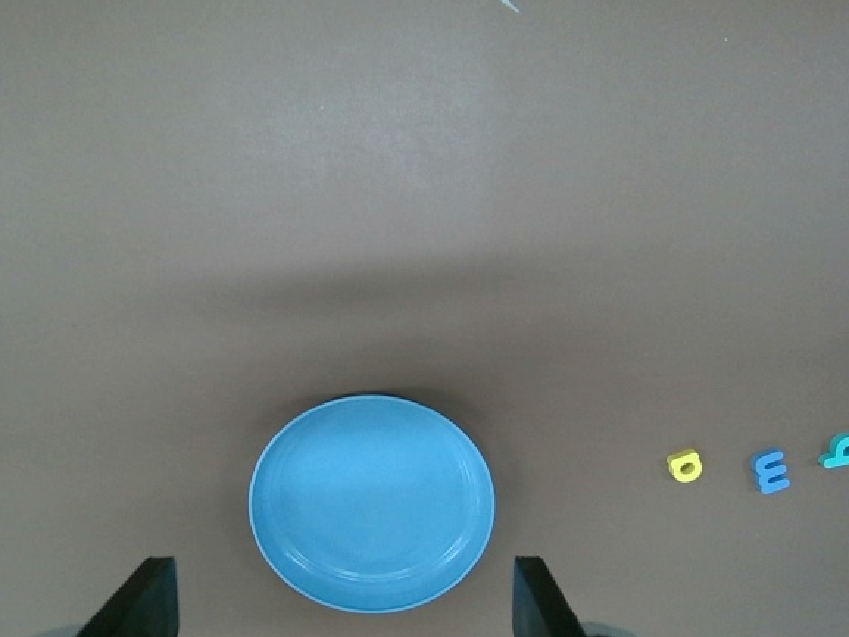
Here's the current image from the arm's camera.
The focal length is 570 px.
> What's the actual width across the blue plate located at (373, 502)? Tell me briefly.
My estimate is 19.7 centimeters.
> the depth at the blue plate located at (373, 502)? Tell me briefly.
47.6 centimeters or so.
